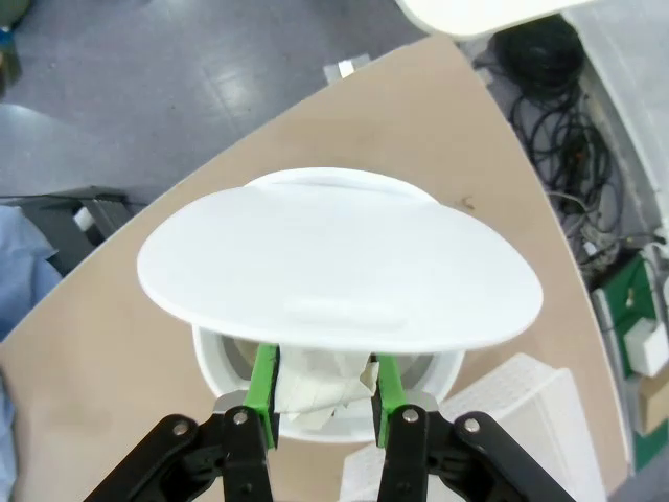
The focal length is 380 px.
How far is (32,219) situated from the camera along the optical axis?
660 millimetres

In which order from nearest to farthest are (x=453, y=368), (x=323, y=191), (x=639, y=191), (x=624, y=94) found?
1. (x=323, y=191)
2. (x=453, y=368)
3. (x=624, y=94)
4. (x=639, y=191)

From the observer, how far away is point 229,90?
1148 mm

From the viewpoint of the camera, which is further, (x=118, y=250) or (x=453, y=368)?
(x=118, y=250)

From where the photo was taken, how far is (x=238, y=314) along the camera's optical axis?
6.9 cm

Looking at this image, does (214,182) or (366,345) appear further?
(214,182)

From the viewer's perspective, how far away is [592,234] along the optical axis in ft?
3.803

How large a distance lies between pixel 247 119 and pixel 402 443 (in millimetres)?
1228

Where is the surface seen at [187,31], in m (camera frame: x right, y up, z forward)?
(-0.524, 0.818, 1.110)

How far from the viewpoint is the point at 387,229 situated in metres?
0.118

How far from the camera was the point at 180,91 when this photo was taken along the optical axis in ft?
3.744

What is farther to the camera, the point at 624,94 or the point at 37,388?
the point at 624,94

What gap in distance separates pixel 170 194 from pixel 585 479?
0.472 metres

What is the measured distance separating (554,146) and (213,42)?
124.2cm

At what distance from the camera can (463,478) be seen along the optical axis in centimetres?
8.9

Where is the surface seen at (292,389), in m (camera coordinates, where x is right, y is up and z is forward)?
(-0.014, -0.042, 0.120)

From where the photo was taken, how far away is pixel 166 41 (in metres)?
1.111

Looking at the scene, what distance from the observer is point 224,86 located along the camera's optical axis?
3.757ft

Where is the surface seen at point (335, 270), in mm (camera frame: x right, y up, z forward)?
(0, -2, 89)

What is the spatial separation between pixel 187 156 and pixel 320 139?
1.032 metres

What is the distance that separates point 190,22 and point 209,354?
1373mm

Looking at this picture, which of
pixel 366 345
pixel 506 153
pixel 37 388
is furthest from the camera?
pixel 37 388

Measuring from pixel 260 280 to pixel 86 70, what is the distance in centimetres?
157.4
